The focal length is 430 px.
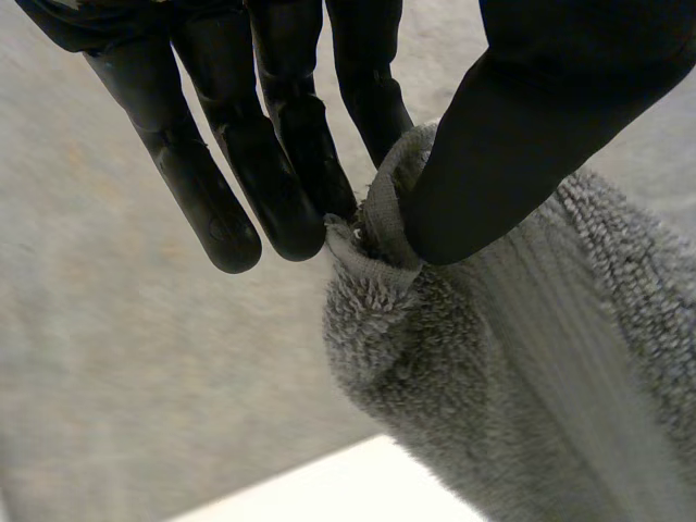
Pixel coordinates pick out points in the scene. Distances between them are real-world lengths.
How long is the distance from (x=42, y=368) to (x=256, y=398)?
321 mm

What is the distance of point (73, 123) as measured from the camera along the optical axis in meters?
0.659

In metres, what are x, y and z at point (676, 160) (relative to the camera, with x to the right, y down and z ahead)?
(0.735, -0.234, 0.948)

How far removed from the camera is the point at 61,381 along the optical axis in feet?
2.104

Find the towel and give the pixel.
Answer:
[489,381]

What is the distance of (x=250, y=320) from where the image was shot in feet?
2.338

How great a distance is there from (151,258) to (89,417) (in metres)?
0.260

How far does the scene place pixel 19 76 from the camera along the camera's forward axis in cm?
64.2

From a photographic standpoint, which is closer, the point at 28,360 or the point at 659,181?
the point at 28,360

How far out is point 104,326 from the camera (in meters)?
0.659

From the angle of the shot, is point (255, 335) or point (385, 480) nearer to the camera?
point (385, 480)

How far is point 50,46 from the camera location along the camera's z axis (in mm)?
656

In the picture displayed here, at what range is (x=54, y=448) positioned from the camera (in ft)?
2.086

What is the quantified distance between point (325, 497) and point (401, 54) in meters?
0.762

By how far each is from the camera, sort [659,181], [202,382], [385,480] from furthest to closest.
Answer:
[659,181] > [202,382] > [385,480]

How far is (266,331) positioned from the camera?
71.9 cm

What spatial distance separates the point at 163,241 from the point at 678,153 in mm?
1091

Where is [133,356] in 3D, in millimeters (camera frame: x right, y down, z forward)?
(-339, 144, 667)
